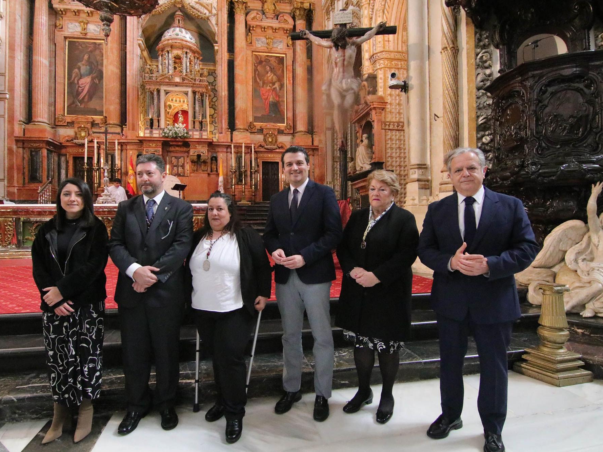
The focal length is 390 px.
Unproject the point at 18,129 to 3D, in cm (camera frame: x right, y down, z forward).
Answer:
(-967, -328, 1283)

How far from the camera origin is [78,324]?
2282 mm

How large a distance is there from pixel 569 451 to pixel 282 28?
642 inches

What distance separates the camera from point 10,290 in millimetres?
4584

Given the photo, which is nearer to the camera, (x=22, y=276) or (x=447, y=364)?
(x=447, y=364)

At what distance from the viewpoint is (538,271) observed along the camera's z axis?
4.52 m

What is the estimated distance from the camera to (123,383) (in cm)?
275

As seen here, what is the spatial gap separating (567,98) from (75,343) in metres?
5.23

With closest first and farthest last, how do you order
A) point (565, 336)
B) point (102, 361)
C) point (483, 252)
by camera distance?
point (483, 252) → point (102, 361) → point (565, 336)

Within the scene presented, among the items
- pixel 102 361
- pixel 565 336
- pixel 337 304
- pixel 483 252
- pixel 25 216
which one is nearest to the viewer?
pixel 483 252

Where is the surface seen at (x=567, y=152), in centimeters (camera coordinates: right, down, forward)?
(290, -81, 431)

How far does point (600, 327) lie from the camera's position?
3666 mm

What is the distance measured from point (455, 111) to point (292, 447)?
5320mm

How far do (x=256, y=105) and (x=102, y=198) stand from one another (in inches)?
345

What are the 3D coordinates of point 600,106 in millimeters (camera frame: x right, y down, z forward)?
(3184, -1273, 4221)

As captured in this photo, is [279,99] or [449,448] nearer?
[449,448]

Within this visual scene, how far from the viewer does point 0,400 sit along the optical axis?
2.48 m

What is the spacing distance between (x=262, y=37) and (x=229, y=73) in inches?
77.5

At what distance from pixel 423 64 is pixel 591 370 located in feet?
16.7

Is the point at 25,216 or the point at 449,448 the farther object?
the point at 25,216

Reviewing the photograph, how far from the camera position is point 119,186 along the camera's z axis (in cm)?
904

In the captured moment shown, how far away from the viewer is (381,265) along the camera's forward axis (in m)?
2.40

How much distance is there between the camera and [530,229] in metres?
2.19
